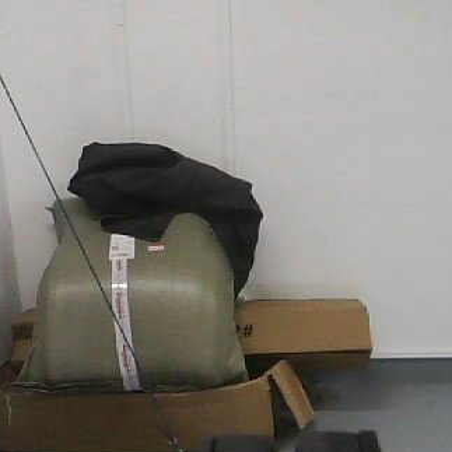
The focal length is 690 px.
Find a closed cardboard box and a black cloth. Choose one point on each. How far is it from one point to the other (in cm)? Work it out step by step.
Closed cardboard box: at (302, 328), depth ≈ 228.5 cm
Black cloth: at (171, 189), depth ≈ 214.8 cm
Gap in the image plane ≈ 59.8 cm
Depth gap = 228.5 - 214.8 = 13.7 cm
Distance = √(gap in the image plane² + depth gap²) = √(59.8² + 13.7²) = 61.3 cm
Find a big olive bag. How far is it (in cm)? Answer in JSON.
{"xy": [143, 300], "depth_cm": 198.0}
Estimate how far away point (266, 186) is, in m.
2.426
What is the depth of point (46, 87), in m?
2.348
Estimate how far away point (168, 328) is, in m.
1.968
